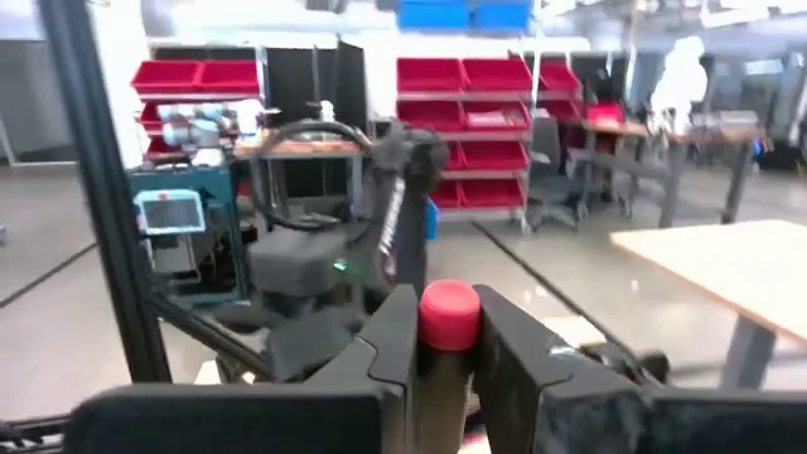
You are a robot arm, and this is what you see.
The red cap — depth? Tell me briefly. -> Somewhere near 8.7 centimeters.
Set the gripper width for the red cap: how wide is it? Tell me briefly. -> Approximately 1.3 centimeters.
